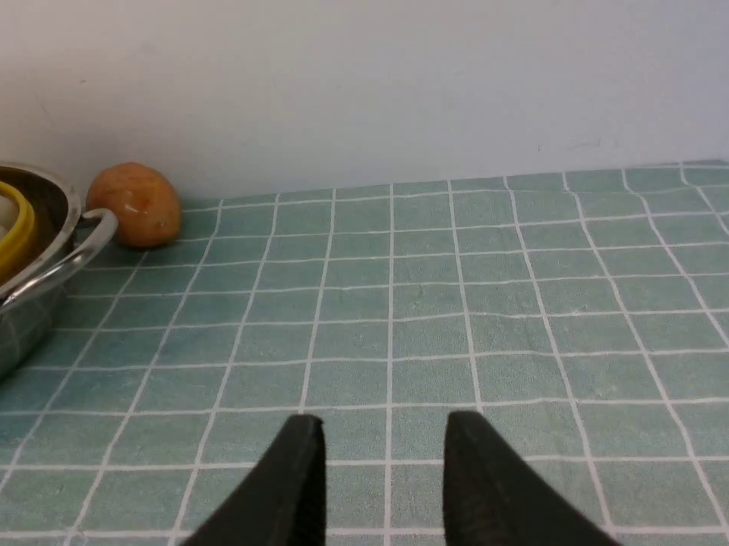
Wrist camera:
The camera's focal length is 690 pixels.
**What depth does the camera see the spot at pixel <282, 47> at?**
About 46.8 cm.

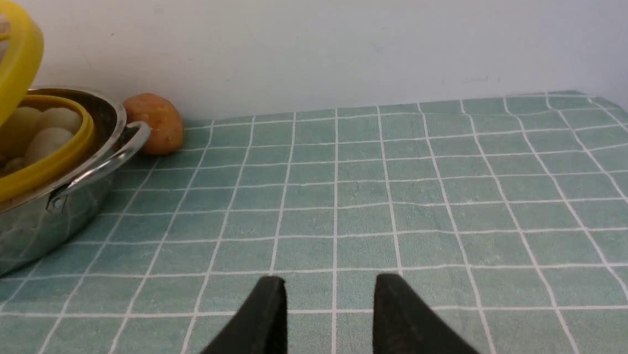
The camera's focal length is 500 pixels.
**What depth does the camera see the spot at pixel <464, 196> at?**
About 37.9 cm.

